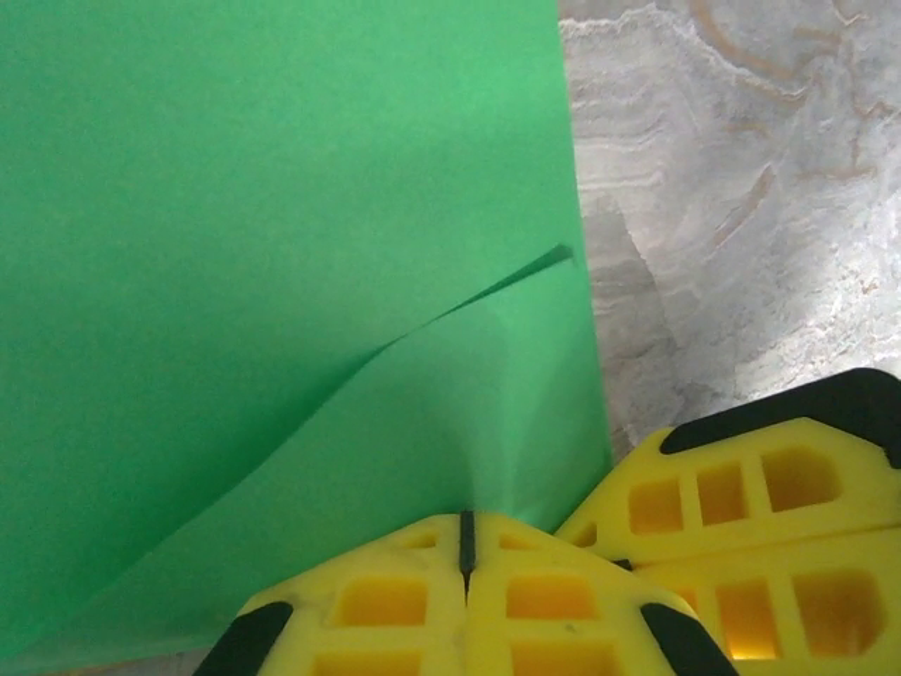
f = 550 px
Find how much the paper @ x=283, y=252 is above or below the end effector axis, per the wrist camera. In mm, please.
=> up by 54
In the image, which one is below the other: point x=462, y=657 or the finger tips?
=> point x=462, y=657
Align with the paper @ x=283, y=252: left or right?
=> left
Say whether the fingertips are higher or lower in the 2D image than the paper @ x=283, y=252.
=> lower
